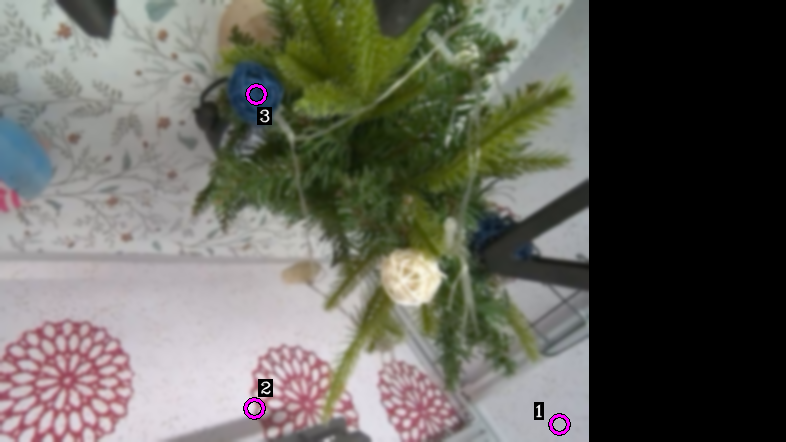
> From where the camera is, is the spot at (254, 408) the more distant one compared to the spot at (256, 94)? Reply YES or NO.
YES
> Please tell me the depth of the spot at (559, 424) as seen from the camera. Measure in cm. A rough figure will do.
73
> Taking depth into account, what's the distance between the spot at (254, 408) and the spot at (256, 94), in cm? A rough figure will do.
50
